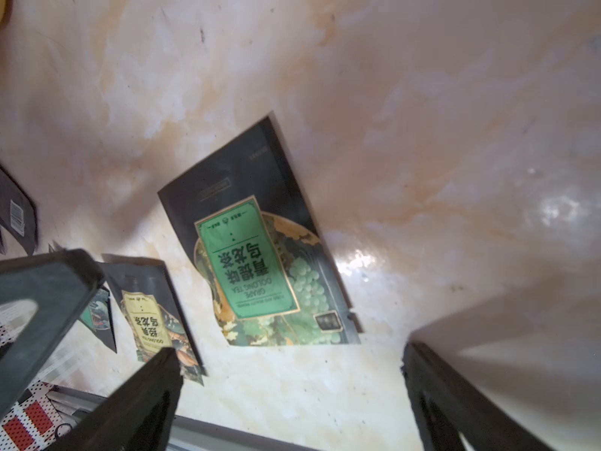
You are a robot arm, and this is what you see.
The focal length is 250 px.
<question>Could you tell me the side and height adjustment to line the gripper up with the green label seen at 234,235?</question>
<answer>left 2.6 centimeters / up 3.0 centimeters</answer>
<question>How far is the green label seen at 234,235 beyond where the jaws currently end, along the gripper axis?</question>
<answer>4.0 centimeters</answer>
